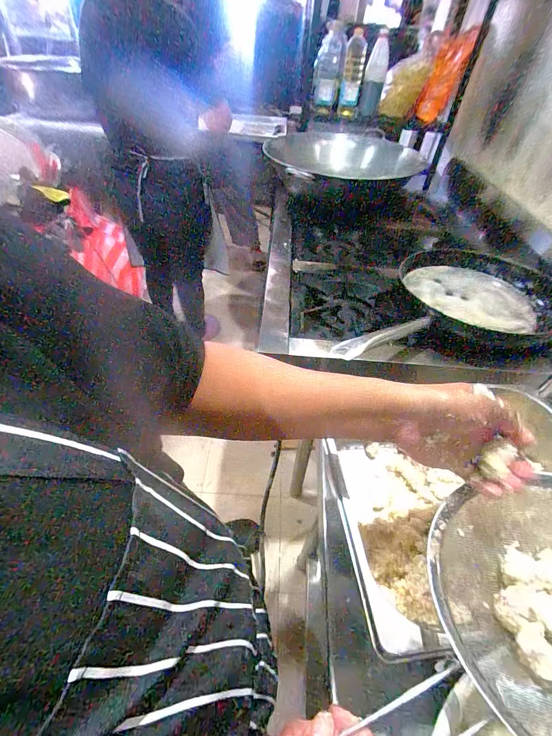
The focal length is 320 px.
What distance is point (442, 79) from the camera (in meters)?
1.413

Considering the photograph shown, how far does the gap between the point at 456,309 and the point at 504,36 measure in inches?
50.07

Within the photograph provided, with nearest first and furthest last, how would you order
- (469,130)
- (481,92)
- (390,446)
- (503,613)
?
1. (503,613)
2. (390,446)
3. (481,92)
4. (469,130)

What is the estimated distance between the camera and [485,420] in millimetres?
260

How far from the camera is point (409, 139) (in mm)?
1632

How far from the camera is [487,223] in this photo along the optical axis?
42.80 inches

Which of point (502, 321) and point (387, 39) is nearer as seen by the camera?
point (502, 321)

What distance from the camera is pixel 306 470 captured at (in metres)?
1.293

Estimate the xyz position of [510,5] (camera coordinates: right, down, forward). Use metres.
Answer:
(0.816, -1.263, 1.125)

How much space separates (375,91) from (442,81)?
0.343m

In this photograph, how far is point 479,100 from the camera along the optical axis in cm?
120.1

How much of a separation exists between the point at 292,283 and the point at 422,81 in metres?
1.336

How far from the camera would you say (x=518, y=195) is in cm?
102.4

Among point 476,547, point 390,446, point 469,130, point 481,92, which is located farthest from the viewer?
point 469,130

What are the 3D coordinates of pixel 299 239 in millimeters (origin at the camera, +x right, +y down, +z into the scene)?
(82, -447, 1124)

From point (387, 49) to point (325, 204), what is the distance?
0.844m

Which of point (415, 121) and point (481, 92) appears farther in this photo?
point (415, 121)

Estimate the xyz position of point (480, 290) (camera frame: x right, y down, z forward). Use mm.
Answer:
(523, -199, 827)

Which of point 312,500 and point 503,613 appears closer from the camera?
point 503,613

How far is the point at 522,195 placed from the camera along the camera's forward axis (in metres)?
1.016

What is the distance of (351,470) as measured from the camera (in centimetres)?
45.6

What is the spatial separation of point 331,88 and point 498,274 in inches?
49.57

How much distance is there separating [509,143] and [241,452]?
1478 mm
